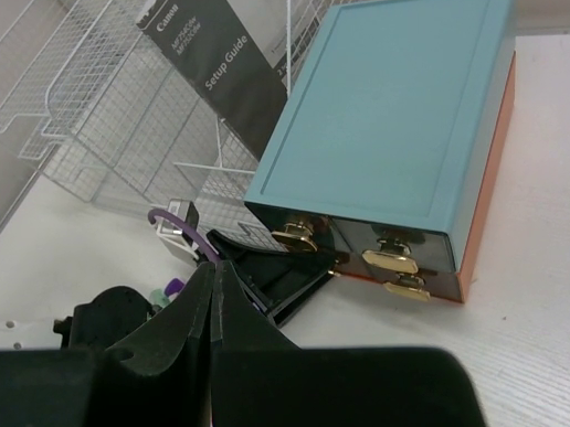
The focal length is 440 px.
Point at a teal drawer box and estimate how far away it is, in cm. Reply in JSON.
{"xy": [371, 166], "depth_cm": 32.6}
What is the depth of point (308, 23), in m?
0.47
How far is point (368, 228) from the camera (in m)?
0.31
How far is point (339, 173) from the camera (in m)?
0.34
